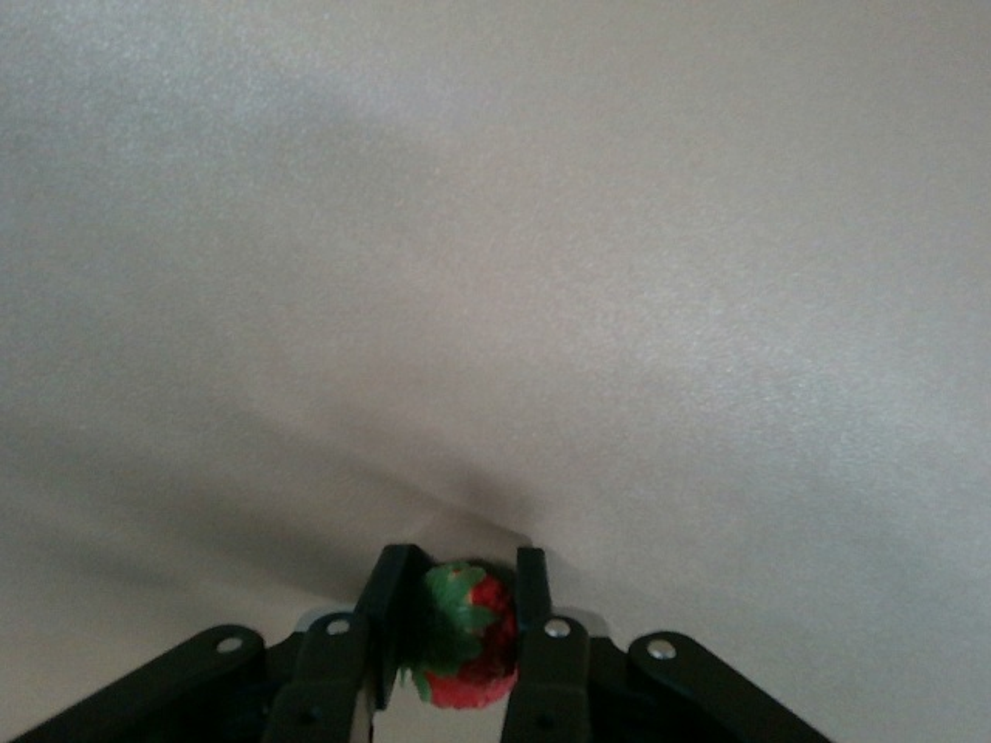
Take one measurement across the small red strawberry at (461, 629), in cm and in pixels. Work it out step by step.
True span ~ 3.2 cm
Edge pixels: (461, 562), (461, 708)
Apparent span = 708 - 562 = 146 px
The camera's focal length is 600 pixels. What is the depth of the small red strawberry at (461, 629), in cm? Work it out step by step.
Distance from the camera = focal length * true span / apparent span = 600 * 3.2 / 146 = 13.2 cm
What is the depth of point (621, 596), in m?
0.159
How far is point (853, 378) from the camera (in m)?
0.152
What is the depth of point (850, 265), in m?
0.147
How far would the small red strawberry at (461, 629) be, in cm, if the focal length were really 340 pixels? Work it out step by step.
Distance from the camera = focal length * true span / apparent span = 340 * 3.2 / 146 = 7.5 cm
